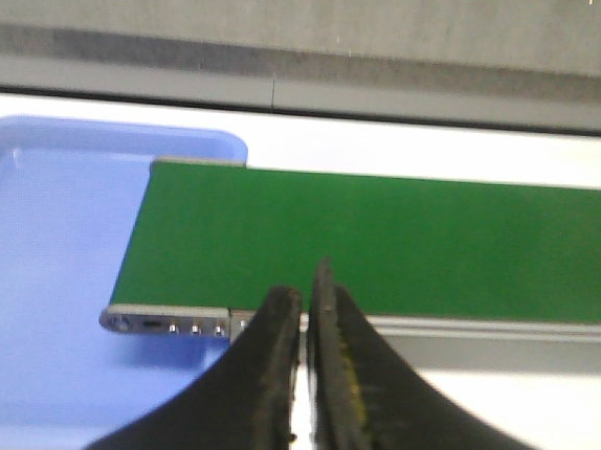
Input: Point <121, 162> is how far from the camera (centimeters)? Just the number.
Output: 52.7
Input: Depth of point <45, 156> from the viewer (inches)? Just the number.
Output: 20.7
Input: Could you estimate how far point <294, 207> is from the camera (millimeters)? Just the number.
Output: 415
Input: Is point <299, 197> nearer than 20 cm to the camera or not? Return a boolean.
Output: false
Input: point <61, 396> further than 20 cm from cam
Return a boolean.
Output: true
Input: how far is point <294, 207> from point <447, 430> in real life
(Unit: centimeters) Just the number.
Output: 35.3
